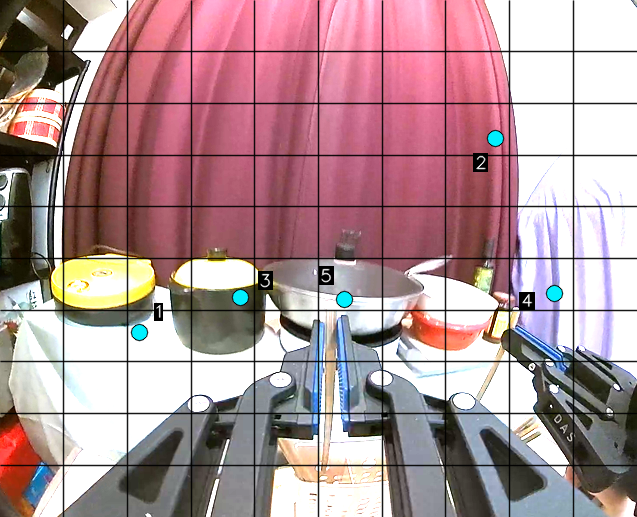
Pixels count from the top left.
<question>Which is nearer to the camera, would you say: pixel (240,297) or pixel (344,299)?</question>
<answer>Pixel (344,299) is nearer.</answer>
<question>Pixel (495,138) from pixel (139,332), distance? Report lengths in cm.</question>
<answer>Roughly 118.4 centimeters.</answer>
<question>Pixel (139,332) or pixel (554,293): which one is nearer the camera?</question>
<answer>Should be pixel (139,332).</answer>
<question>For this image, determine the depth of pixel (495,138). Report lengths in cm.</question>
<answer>Depth: 70.2 centimeters.</answer>
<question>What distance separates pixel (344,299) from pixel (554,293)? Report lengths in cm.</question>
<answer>They're about 69.0 centimeters apart.</answer>
